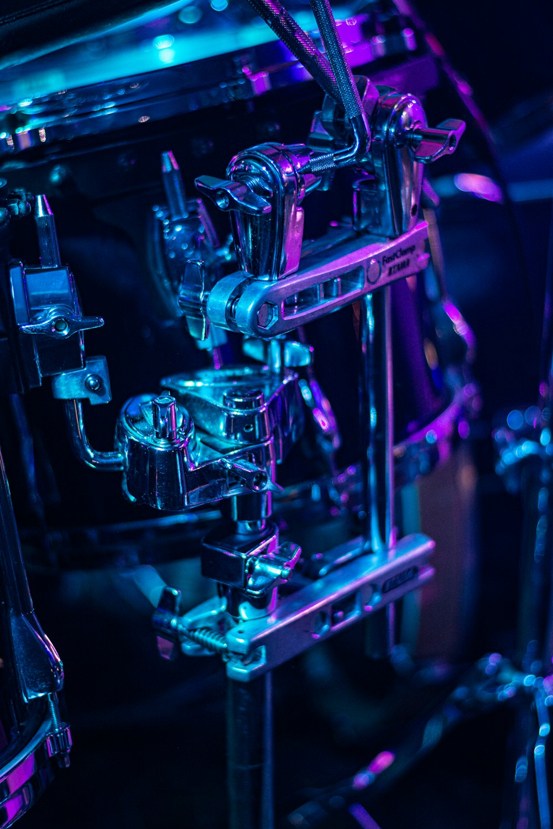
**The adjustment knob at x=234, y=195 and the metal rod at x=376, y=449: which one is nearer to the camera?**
the adjustment knob

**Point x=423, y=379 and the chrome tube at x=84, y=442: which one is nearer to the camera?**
the chrome tube at x=84, y=442

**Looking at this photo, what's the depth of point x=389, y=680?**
112.3 cm

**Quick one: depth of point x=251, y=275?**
85.5 cm

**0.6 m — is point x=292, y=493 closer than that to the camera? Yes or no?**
no

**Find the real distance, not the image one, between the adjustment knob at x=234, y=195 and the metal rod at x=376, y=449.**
24.7 cm

